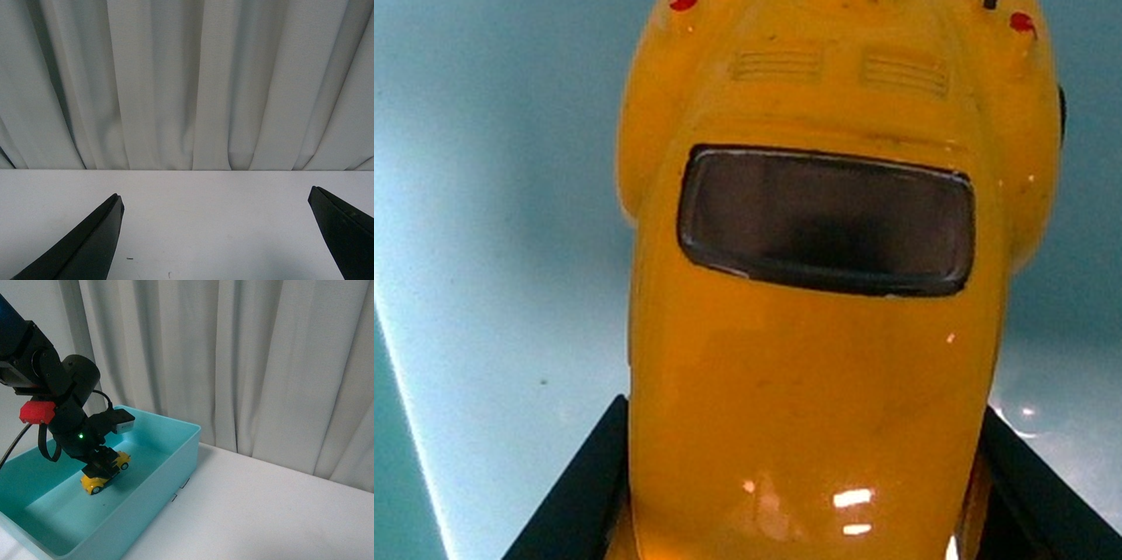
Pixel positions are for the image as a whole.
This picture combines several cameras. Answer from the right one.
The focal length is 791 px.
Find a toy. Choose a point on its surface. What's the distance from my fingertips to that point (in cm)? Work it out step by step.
Where the fingertips would meet: pixel (777, 404), depth ≈ 10.2 cm
Toy: pixel (826, 324), depth ≈ 7.2 cm
Forward = object depth - fingertip depth = 7.2 - 10.2 = -3.0 cm
Right of the fingertips ≈ 0.2 cm
Down from the fingertips ≈ -1.3 cm
Total distance = √(forward² + right² + down²) = √((-3.0)² + 0.2² + (-1.3)²) = 3.3 cm
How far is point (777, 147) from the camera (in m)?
0.072
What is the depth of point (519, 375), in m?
0.139
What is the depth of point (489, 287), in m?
0.137
